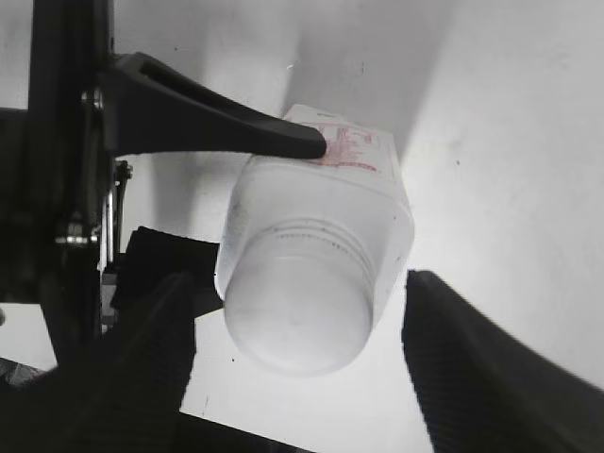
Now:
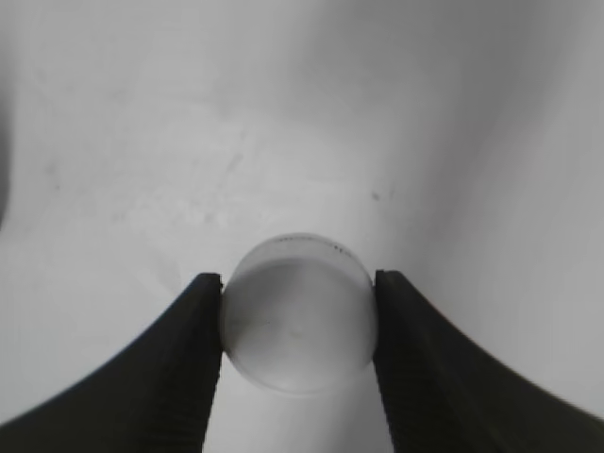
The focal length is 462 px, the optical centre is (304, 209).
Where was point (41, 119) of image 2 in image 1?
[468, 92]
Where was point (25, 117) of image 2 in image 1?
[449, 91]
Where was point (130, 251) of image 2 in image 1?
[524, 234]
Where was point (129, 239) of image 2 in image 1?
[527, 221]
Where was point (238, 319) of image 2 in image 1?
moved
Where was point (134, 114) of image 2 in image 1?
[578, 85]
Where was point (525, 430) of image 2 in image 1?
on the gripper
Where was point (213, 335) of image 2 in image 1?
on the gripper
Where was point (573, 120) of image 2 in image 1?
out of view
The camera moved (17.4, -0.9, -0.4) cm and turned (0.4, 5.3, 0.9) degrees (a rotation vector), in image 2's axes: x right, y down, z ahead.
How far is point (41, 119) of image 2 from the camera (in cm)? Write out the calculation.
Same point in image 1: (468, 92)
Lens distortion: small
With the camera's turn undone = (468, 92) rotated by (-0.4, -5.3, -0.9) degrees = (419, 96)
Shift in x = 419 - 41 = 378 px
Pixels from centre = 419 - 304 = 115 px
Depth = (focal length * move right - pixels from centre * move ahead) / shift = (462 * 17.4 - 115 * (-0.4)) / 378 = (8038.8 - (-46)) / 378 = 8084.8 / 378 = 21.4 cm
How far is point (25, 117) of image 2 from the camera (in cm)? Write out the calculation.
Same point in image 1: (449, 91)
Lens distortion: small
With the camera's turn undone = (449, 91) rotated by (-0.4, -5.3, -0.9) degrees = (401, 95)
Shift in x = 401 - 25 = 376 px
Pixels from centre = 401 - 304 = 97 px
Depth = (focal length * move right - pixels from centre * move ahead) / shift = (462 * 17.4 - 97 * (-0.4)) / 376 = (8038.8 - (-38.8)) / 376 = 8077.6 / 376 = 21.5 cm
